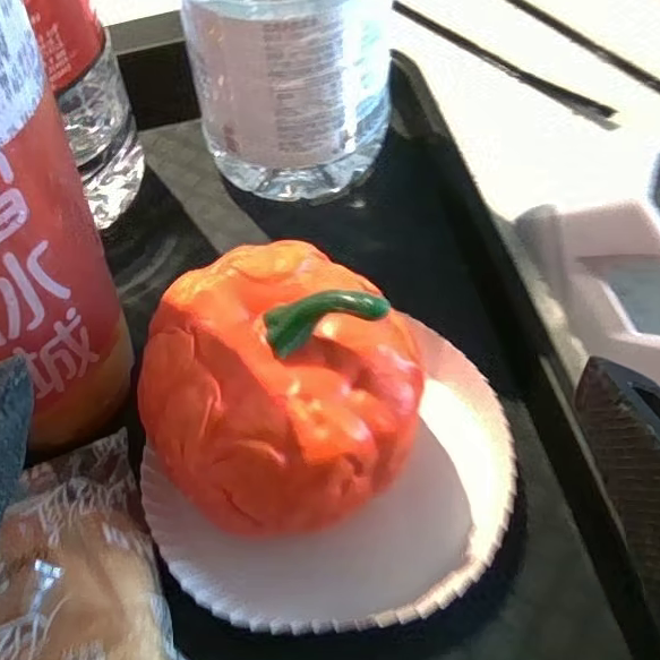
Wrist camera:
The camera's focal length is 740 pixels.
if the fingers only open to 200 mm, is the small orange pumpkin at (283,377) too wide for them?
a: No b: Yes
a
Imagine sliding the white fluted paper liner at (363,575) to where the green stem at (293,317) is: how far left/right, up/down and forward/back does it go, by the camera's axes?
a: left 19 mm; down 64 mm; back 20 mm b: left 19 mm; up 64 mm; back 20 mm
b
Which direction on screen, down or up, brings the white fluted paper liner at (363,575) to the small orange pumpkin at (283,377)?
a: down b: up
b
